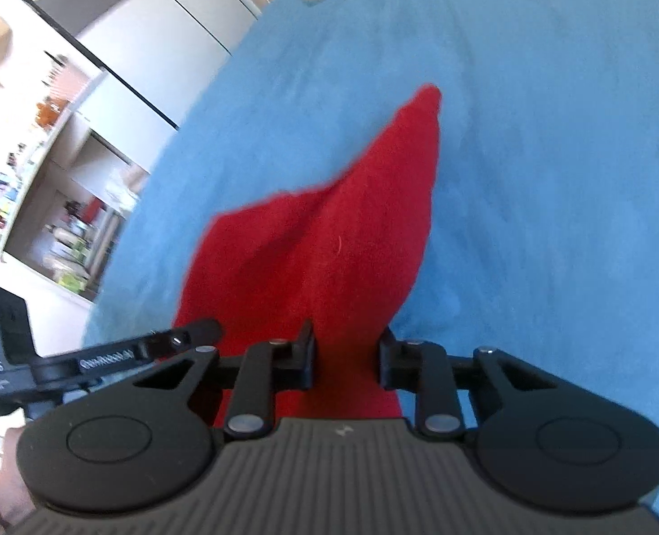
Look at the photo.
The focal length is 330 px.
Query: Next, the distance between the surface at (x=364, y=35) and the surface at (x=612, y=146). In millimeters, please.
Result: Roughly 429 mm
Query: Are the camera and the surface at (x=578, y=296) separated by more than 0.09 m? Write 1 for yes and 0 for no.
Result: 1
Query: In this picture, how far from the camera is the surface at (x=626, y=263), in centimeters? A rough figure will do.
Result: Roughly 13 cm
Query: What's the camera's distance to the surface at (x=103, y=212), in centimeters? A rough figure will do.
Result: Roughly 92 cm
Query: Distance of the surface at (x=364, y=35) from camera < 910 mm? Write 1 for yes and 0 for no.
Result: 1
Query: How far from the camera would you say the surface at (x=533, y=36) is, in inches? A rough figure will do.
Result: Roughly 10 in
